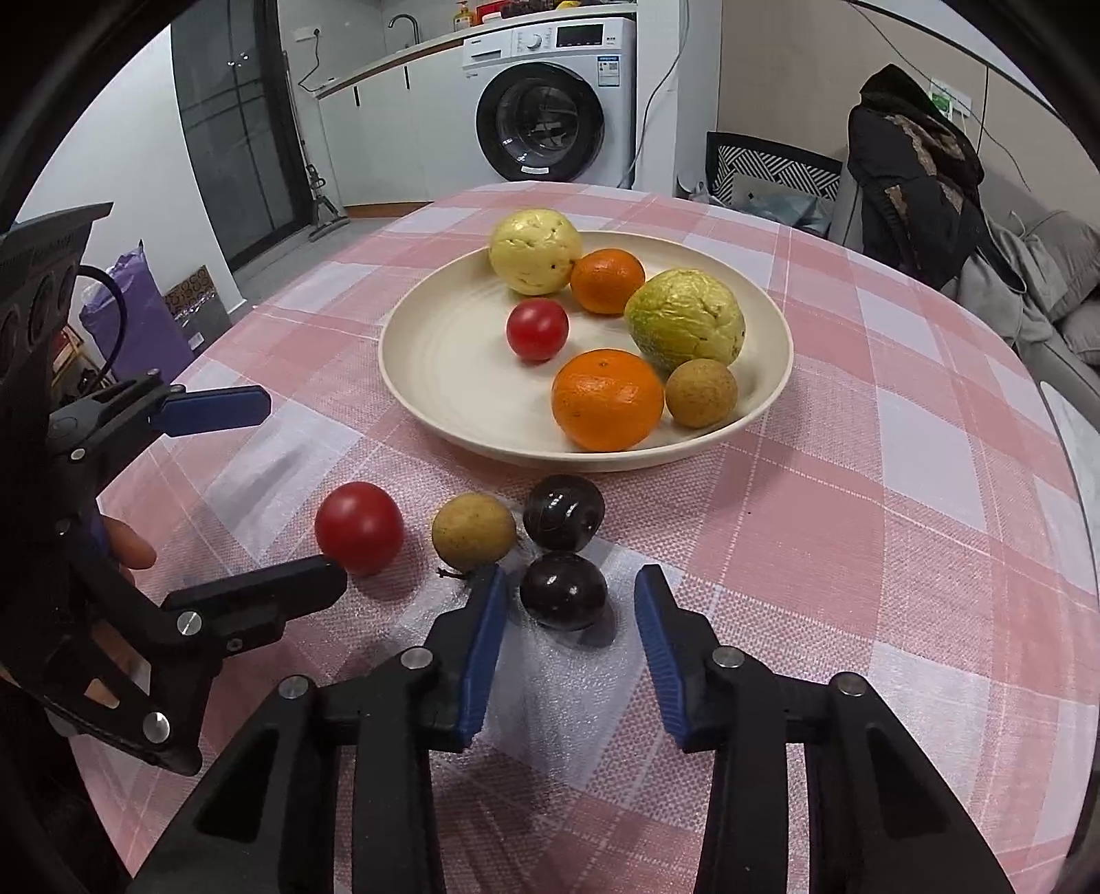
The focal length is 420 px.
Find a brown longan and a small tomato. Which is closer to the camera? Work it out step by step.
Brown longan: at (473, 531), depth ≈ 12.3 cm
Small tomato: at (538, 329), depth ≈ 18.4 cm
Depths: 12.3 < 18.4
Closer to the camera: brown longan
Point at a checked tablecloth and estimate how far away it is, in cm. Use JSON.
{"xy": [860, 523], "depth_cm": 14.0}
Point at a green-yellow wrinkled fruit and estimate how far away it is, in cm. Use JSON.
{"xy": [686, 318], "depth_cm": 15.4}
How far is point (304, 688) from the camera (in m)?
0.062
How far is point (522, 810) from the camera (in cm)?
9.0
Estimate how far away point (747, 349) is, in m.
0.193
